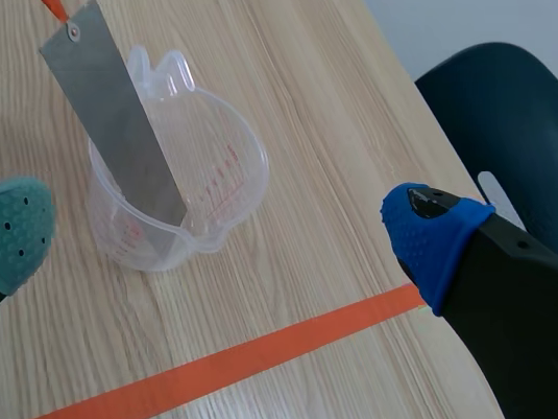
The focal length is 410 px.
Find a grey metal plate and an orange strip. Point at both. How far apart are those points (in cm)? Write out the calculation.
Grey metal plate: pixel (88, 67), depth ≈ 17.7 cm
Orange strip: pixel (111, 412), depth ≈ 21.5 cm
Gap in the image plane ≈ 17.2 cm
Depth gap = 21.5 - 17.7 = 3.8 cm
Straight-line distance = √(gap in the image plane² + depth gap²) = √(17.2² + 3.8²) = 17.6 cm
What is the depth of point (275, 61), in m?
0.426
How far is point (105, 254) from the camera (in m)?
0.251
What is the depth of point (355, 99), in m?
0.455
